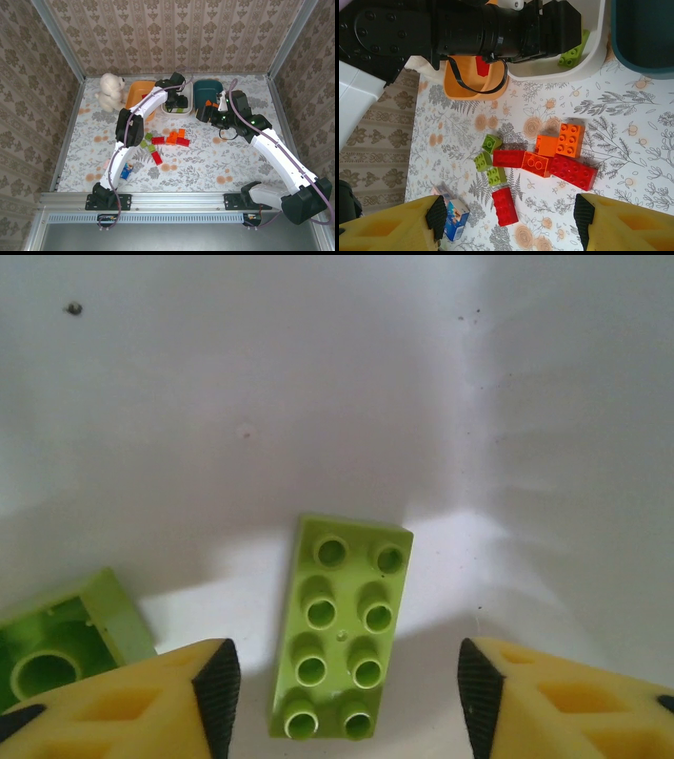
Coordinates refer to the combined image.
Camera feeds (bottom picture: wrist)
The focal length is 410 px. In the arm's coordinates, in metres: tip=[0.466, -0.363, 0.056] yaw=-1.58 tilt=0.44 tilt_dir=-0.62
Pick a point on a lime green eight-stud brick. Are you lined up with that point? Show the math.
Lime green eight-stud brick: pixel (342, 638)
Spot straight below the gripper: (331, 630)
Offset right in the image ≈ 0.003 m
Offset up in the image ≈ -0.003 m
Image right, in the arm's axes = (cos(yaw), sin(yaw)) = (cos(-1.58), sin(-1.58)) = (-0.009, -1.000)
Image up, in the arm's axes = (-sin(yaw), cos(yaw)) = (1.000, -0.009)
Move = offset right × image right + offset up × image up = 0.003 × (-0.009, -1.000) + (-0.003) × (1.000, -0.009) = (-0.003, -0.003) m
Target = tip + move = (0.466, -0.363) + (-0.003, -0.003) = (0.463, -0.366) m
Distance to move = √((-0.003)² + (-0.003)²) = 0.004 m
Lined up (within 0.02 m)? 0.004 < 0.02, so yes
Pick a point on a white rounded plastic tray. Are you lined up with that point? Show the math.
White rounded plastic tray: pixel (318, 382)
Spot straight below the gripper: (331, 630)
Offset right in the image ≈ -0.001 m
Offset up in the image ≈ 0.066 m
Image right, in the arm's axes = (cos(yaw), sin(yaw)) = (cos(-1.58), sin(-1.58)) = (-0.009, -1.000)
Image up, in the arm's axes = (-sin(yaw), cos(yaw)) = (1.000, -0.009)
Move = offset right × image right + offset up × image up = -0.001 × (-0.009, -1.000) + 0.066 × (1.000, -0.009) = (0.066, 0.000) m
Target = tip + move = (0.466, -0.363) + (0.066, 0.000) = (0.532, -0.363) m
Distance to move = √(0.066² + 0.000²) = 0.066 m
Lined up (within 0.02 m)? 0.066 ≥ 0.02, so no
